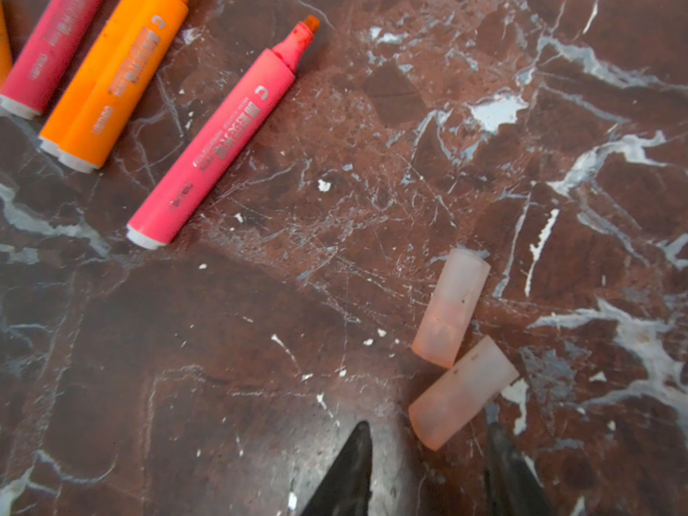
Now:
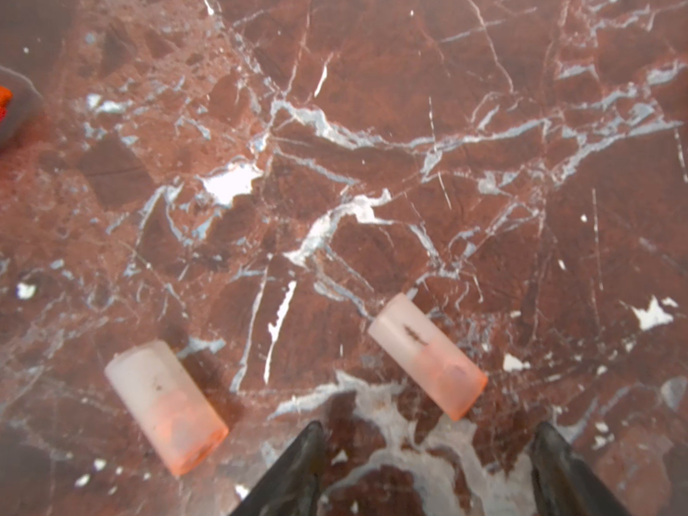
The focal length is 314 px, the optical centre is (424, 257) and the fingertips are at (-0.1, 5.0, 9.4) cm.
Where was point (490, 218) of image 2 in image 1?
out of view
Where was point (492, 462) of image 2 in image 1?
out of view
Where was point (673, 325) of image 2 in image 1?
out of view
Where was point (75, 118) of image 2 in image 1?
[360, 47]
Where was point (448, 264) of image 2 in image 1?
out of view
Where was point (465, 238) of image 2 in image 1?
out of view
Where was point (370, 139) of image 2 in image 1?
[644, 79]
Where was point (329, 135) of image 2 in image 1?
[597, 72]
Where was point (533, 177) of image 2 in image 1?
out of view
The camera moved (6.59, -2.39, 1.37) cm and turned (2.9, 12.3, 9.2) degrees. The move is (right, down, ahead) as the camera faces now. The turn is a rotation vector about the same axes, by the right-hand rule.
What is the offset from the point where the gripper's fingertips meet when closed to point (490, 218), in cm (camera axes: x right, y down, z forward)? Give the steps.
Same point in image 1: out of view, so can't triangulate
Estimated depth ≈ 11.4 cm
Right of the camera = (x − centre x) × depth / focal length = (490 − 424) × 11.4 / 314 = 2.4 cm
Down from the camera = (y − centre y) × depth / focal length = (218 − 257) × 11.4 / 314 = -1.4 cm
Offset = (right, down, depth) − fingertips = (2.4, -1.4, 11.4) − (-0.1, 5.0, 9.4) = (2.5, -6.4, 2.0) cm
Between the fingers? no
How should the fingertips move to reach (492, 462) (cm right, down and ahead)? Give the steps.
Same point in image 1: out of view, so can't triangulate
Estimated depth ≈ 9.6 cm
Right of the camera ≈ 2.1 cm
Down from the camera ≈ 5.9 cm
Offset = (right, down, depth) − fingertips = (2.1, 5.9, 9.6) − (-0.1, 5.0, 9.4) = (2.2, 0.9, 0.2) cm
Between the fingers? maybe
